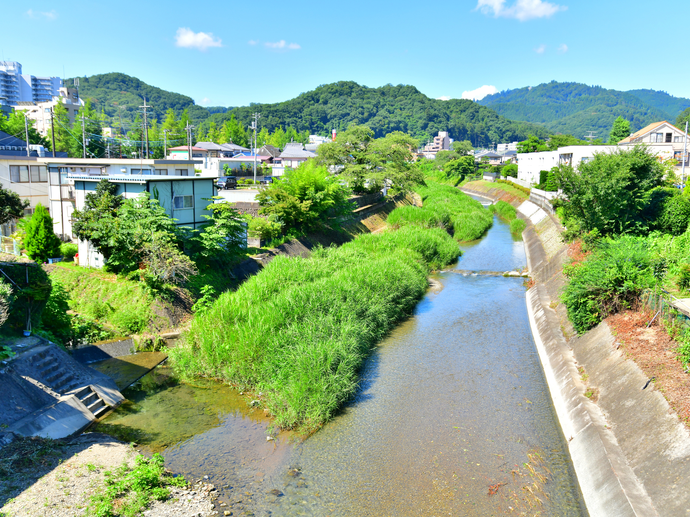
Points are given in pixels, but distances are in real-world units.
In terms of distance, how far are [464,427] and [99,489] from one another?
8460 millimetres

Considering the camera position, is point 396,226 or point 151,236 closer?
point 151,236

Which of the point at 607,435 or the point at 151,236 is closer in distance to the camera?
the point at 607,435

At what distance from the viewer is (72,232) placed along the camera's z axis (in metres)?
20.0

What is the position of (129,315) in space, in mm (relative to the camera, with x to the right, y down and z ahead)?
(-7424, 1983, 16287)

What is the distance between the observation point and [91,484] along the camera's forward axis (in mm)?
8945

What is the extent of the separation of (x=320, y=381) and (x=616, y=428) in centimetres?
729

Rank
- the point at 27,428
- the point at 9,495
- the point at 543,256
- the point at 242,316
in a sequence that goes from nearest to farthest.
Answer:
the point at 9,495
the point at 27,428
the point at 242,316
the point at 543,256

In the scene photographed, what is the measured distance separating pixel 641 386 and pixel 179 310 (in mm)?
14485

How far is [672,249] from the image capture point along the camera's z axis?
18.0 metres

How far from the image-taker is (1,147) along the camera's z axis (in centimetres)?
3775

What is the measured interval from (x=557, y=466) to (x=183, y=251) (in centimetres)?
1491

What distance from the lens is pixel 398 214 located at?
128 ft

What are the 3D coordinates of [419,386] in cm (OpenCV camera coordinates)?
(232, 397, 1452)

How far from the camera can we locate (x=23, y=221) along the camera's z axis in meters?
19.8

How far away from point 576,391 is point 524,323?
7891 millimetres

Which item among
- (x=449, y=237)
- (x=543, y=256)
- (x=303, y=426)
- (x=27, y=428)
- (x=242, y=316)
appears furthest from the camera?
(x=449, y=237)

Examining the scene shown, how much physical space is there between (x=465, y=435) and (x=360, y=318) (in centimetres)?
693

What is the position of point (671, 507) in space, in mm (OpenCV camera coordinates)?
(5498, 4199, 7834)

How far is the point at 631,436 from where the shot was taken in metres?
9.90

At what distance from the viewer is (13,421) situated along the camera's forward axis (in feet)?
33.3

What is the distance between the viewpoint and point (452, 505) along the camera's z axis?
944 centimetres

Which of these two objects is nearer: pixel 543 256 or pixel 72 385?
pixel 72 385
